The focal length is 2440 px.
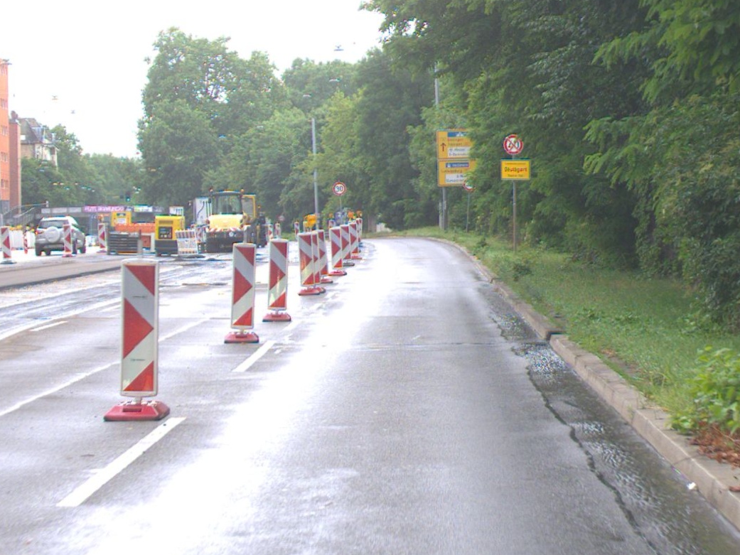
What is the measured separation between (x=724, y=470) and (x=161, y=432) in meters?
5.13

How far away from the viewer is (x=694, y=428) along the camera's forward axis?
16280 mm

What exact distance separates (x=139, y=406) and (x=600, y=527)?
24.9 feet

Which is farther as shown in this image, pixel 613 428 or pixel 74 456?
pixel 613 428

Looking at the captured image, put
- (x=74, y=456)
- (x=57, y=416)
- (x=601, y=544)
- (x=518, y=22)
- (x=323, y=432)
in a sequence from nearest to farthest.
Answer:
1. (x=601, y=544)
2. (x=74, y=456)
3. (x=323, y=432)
4. (x=57, y=416)
5. (x=518, y=22)

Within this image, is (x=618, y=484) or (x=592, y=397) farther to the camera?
(x=592, y=397)

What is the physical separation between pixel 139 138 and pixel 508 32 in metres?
34.4

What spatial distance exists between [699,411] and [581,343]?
11.8m

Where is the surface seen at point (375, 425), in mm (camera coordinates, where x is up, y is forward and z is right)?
(-1104, 18322, 45)

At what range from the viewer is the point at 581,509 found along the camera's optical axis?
13032 millimetres

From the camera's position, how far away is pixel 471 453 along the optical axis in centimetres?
1602

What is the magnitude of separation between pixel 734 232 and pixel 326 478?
564 inches

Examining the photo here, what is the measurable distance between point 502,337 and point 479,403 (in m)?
10.2

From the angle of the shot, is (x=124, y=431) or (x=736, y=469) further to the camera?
(x=124, y=431)

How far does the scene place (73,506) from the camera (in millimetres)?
13097

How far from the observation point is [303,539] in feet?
38.7

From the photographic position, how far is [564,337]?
30025 mm

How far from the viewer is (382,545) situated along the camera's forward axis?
1160 cm

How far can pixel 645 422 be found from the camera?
18288 millimetres

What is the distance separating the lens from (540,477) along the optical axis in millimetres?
14573

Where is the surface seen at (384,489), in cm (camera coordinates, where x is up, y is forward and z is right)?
(-119, 1377, 8)

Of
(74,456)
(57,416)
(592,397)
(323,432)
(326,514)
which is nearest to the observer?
(326,514)

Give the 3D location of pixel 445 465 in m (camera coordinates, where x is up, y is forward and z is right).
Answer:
(-1.18, 15.41, 0.48)
